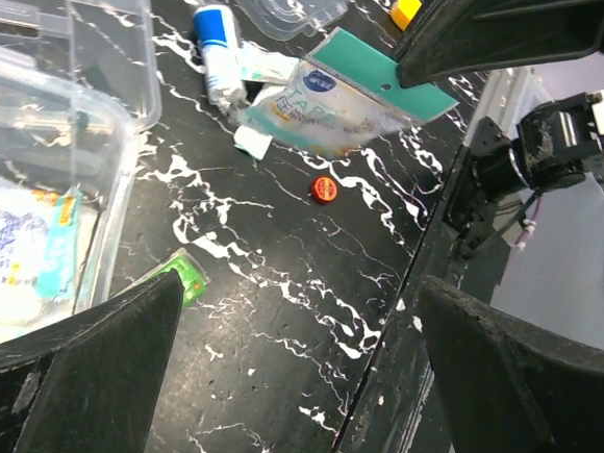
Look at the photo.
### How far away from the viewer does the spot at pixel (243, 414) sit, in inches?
Its depth is about 12.1 in.

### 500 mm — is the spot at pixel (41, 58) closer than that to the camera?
Yes.

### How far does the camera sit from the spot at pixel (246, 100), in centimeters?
The camera is 38.3 cm from the spot at pixel (246, 100).

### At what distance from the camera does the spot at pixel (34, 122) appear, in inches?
It's 11.4 in away.

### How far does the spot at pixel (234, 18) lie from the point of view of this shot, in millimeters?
373 mm from the camera.

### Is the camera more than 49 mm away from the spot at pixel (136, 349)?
Yes.

